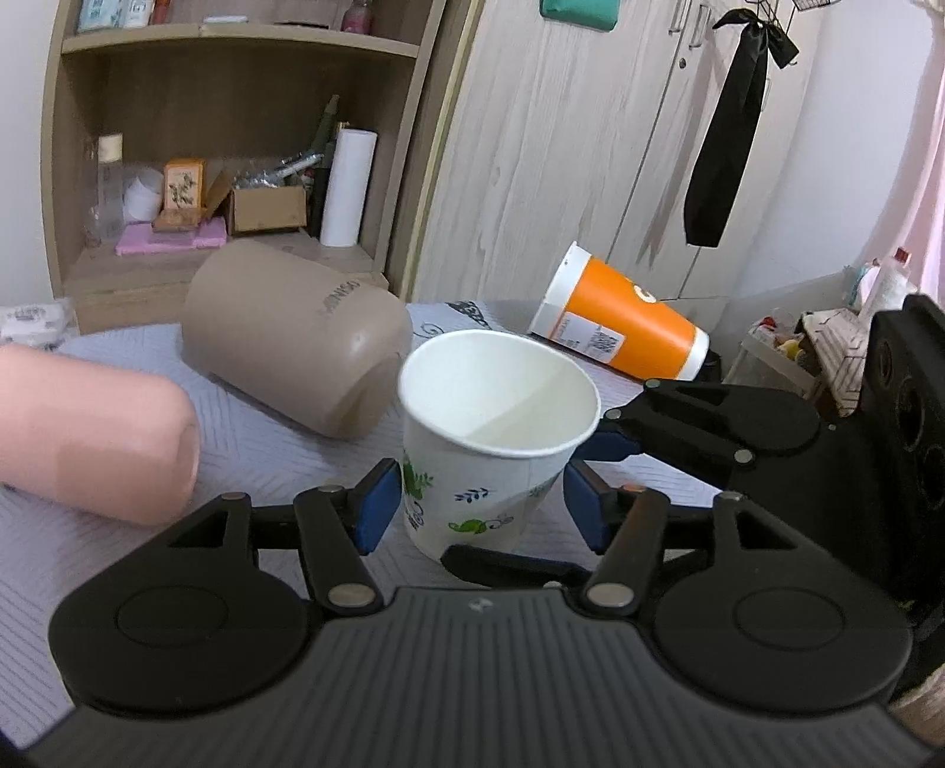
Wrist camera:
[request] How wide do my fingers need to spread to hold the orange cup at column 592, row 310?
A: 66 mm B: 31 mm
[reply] A
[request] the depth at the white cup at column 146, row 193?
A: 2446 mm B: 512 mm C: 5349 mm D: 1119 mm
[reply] B
